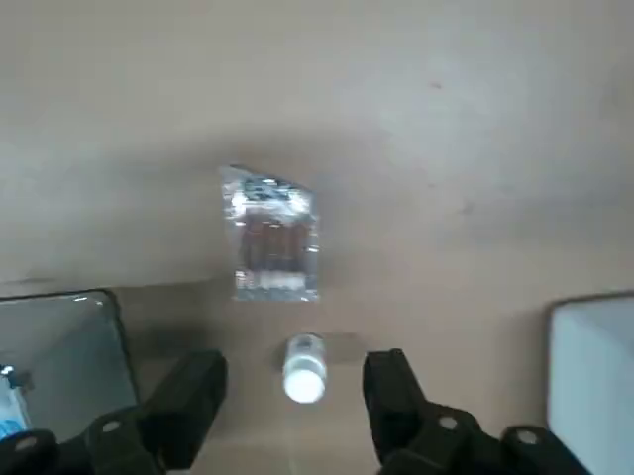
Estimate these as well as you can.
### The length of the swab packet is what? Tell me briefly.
11 cm or so.

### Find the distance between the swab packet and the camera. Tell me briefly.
Close to 33 cm.

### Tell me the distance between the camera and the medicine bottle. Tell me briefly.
That's 30 cm.

